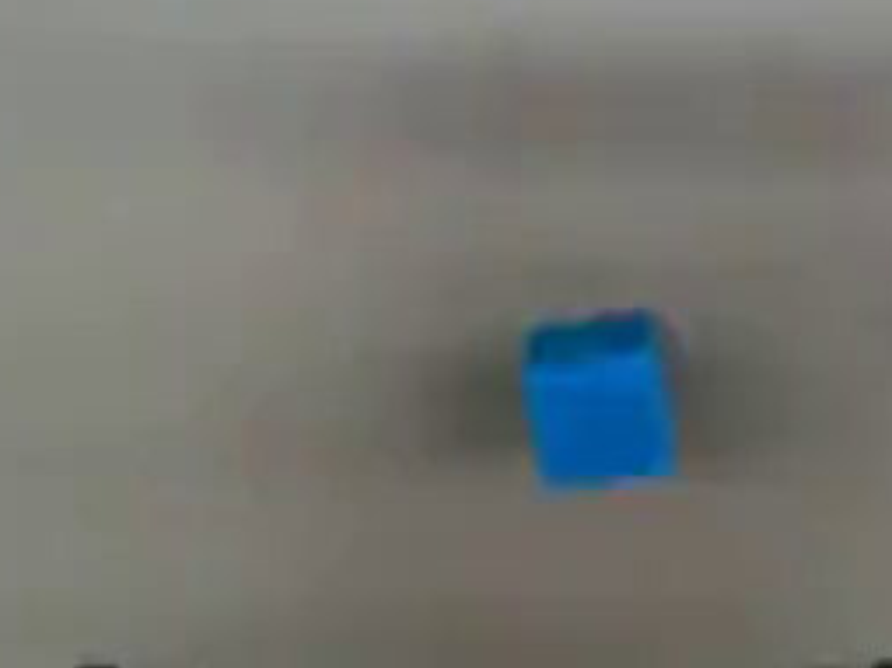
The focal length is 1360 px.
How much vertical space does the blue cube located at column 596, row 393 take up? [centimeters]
3.4 centimeters
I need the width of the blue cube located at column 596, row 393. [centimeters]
3.9 centimeters
